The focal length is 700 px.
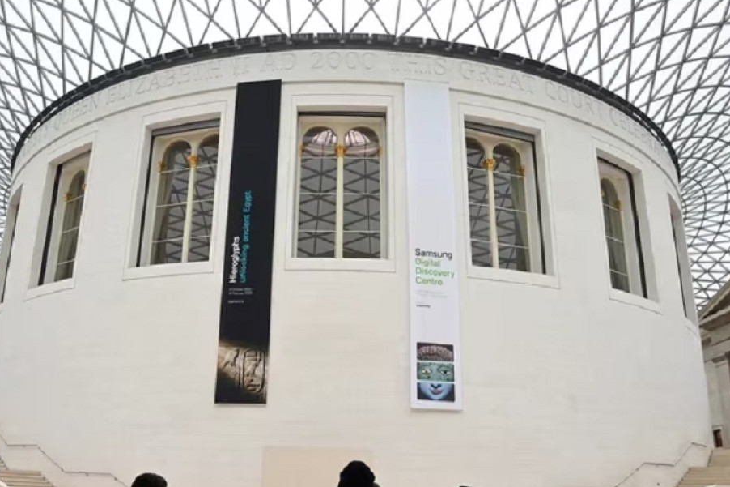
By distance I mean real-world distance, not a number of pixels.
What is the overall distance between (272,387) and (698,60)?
24.4m

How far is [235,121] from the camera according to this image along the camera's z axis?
2310cm

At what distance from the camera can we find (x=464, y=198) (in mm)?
22712

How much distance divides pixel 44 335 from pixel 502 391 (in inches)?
595

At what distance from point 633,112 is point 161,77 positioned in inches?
709

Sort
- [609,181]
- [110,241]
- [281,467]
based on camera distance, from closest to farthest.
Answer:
[281,467] → [110,241] → [609,181]

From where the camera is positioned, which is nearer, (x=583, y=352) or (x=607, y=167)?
(x=583, y=352)

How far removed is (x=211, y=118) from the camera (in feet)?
79.2

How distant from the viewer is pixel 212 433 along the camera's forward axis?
1968cm

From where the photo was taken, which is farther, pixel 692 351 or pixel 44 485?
pixel 692 351

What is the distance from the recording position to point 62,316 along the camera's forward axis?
75.6 ft

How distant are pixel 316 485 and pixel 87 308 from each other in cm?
961

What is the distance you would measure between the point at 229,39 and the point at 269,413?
43.7ft

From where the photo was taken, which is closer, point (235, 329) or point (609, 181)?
point (235, 329)

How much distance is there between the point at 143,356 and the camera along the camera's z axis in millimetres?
21024

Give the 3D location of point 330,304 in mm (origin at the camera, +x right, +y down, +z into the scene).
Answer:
(-1025, 1799, 20705)

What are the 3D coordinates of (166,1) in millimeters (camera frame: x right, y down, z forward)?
(-7807, -9490, 27501)

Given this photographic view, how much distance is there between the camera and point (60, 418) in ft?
70.6

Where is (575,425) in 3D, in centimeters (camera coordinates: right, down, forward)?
(632, 547, 2129)

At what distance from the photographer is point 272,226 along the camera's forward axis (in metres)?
21.5

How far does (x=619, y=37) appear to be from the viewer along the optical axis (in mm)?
29460

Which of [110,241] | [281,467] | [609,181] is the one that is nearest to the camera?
[281,467]

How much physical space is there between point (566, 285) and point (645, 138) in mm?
9091
